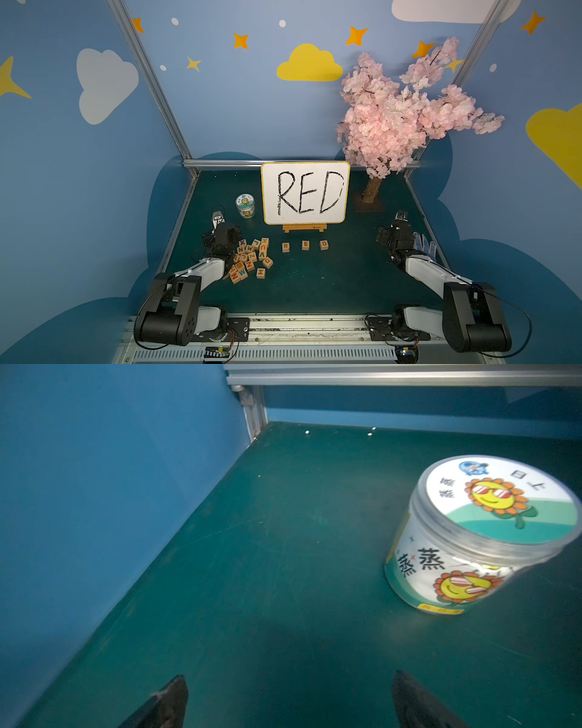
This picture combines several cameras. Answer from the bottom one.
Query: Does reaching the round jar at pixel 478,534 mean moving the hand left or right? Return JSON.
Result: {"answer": "right"}
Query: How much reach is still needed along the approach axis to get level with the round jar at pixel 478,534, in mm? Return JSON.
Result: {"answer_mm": 40}
